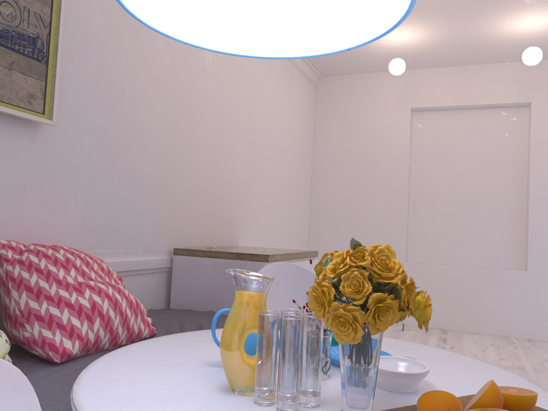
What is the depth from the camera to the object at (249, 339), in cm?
123.1
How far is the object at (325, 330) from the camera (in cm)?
119.8
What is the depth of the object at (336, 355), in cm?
132.6
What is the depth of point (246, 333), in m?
1.007
